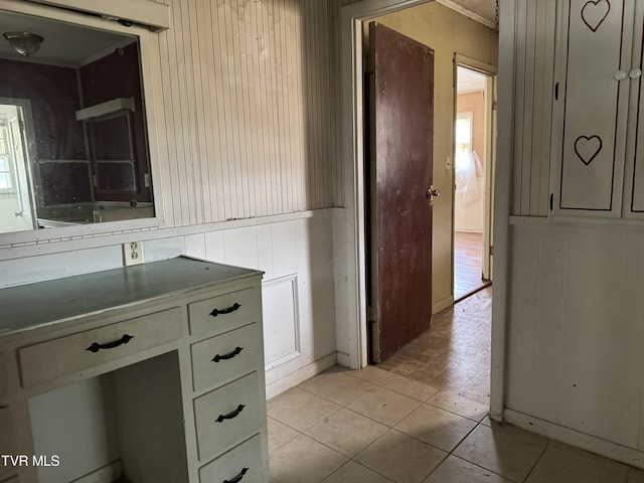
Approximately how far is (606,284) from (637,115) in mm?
659

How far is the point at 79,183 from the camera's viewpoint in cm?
164

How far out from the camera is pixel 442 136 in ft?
11.8

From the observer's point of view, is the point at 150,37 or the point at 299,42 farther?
the point at 299,42

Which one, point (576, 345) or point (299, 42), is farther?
point (299, 42)

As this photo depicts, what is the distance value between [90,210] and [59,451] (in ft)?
2.94

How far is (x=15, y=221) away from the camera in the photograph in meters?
1.47

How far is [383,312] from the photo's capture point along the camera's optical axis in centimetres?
279

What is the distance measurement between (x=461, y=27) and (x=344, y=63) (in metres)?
1.76

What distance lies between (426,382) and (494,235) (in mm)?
988

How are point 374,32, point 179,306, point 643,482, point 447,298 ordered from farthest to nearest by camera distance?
point 447,298 > point 374,32 > point 643,482 > point 179,306

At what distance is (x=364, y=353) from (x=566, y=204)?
1.46m

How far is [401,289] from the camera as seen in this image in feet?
9.66

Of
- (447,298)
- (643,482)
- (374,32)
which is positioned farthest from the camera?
(447,298)

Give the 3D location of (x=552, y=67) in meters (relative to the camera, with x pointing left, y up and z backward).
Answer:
(-0.94, 0.71, -1.79)

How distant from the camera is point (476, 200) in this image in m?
7.76

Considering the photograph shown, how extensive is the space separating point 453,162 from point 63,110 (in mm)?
3022

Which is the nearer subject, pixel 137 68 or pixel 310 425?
pixel 137 68

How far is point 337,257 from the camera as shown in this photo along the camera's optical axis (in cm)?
268

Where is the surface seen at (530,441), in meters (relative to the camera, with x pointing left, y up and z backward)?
(-0.94, -0.90, -1.98)

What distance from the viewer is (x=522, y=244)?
1.97 meters

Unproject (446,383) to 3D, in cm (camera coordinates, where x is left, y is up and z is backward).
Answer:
(-71, -81, -251)

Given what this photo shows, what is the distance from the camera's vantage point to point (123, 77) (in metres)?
1.73
